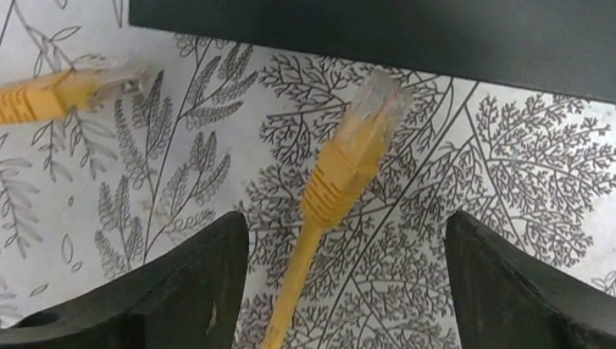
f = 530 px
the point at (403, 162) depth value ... 15.0 centimeters
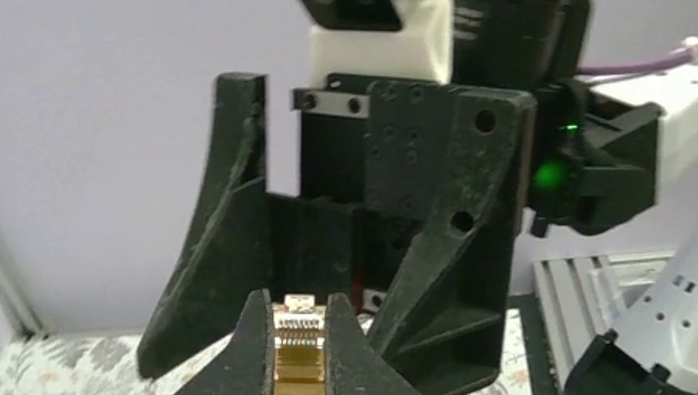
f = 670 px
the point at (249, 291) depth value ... 27.2 centimeters
